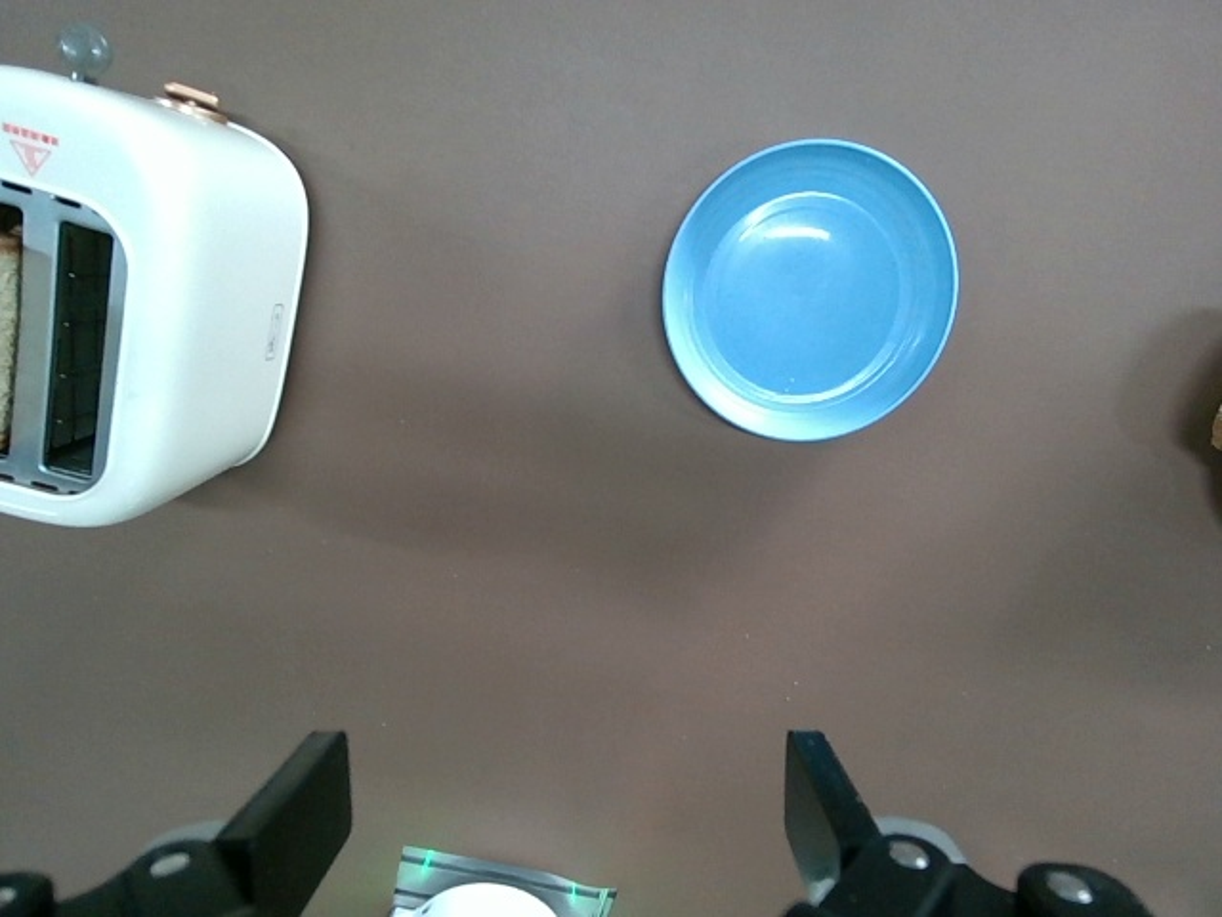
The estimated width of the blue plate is 7.8 inches.
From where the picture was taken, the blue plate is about 20.2 inches away.
